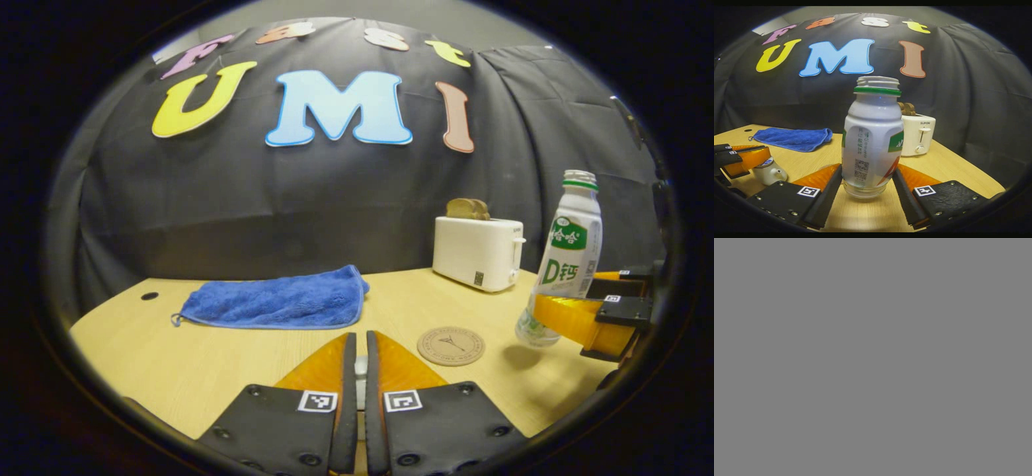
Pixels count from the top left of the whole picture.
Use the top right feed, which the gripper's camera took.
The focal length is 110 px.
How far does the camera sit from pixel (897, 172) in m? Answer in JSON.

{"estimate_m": 0.113}

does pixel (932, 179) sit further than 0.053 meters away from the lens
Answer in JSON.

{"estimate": true}

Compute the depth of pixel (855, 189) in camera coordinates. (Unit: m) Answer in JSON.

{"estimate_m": 0.108}

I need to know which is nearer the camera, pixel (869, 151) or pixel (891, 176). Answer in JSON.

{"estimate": "pixel (869, 151)"}

